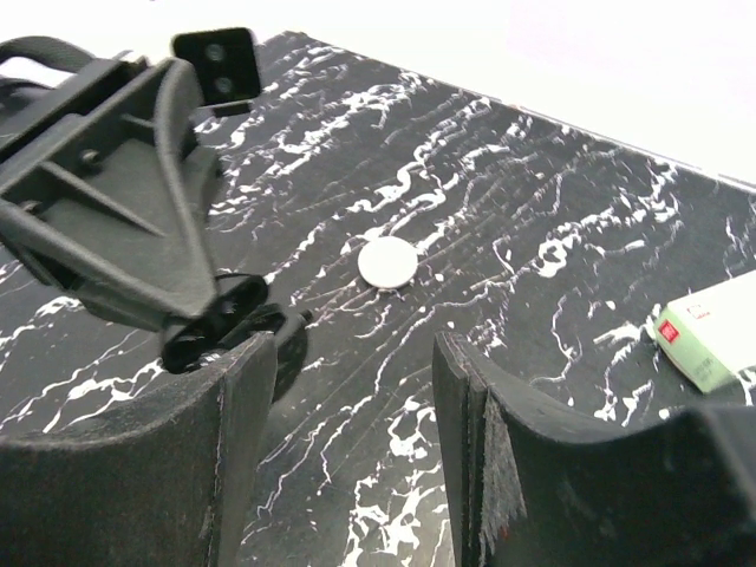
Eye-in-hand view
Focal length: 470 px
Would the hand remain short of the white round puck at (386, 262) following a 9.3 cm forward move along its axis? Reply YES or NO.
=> YES
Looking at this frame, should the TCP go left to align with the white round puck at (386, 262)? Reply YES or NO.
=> NO
